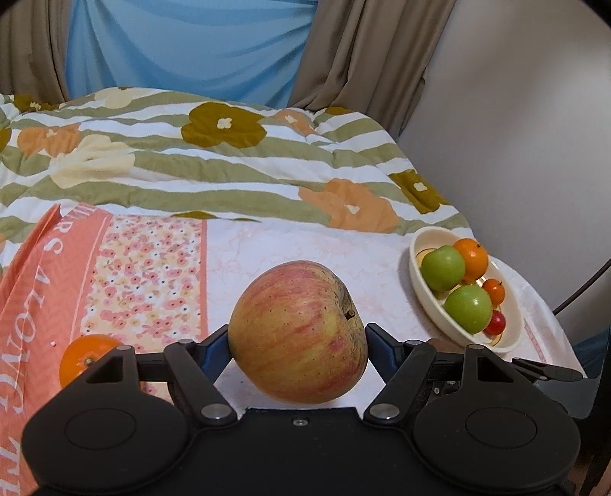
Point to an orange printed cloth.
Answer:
(46,275)

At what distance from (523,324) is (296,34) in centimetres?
143.0

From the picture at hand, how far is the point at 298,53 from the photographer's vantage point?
1.11 meters

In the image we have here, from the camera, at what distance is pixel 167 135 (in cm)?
70.5

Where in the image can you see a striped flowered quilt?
(214, 160)

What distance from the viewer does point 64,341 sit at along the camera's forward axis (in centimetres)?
15.8

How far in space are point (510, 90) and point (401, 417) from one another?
1271 millimetres

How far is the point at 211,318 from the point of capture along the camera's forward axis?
0.22 m

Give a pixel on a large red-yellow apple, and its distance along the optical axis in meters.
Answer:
[298, 332], 0.108 meters

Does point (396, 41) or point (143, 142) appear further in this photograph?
point (396, 41)

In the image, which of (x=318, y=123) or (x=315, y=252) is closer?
(x=315, y=252)

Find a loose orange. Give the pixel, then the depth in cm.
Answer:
[86, 356], 12.5 cm

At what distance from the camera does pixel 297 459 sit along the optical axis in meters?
0.05

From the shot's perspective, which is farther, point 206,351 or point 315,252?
point 315,252

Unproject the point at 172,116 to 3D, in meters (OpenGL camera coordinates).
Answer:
(-0.413, 0.479, -0.758)

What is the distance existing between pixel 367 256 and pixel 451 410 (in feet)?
0.92

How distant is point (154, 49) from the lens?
0.88 metres

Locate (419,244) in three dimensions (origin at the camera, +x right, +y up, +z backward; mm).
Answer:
(154, 28, -347)

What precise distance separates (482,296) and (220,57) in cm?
138.5

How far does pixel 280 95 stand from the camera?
1.27 meters

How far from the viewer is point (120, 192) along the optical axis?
0.54 m
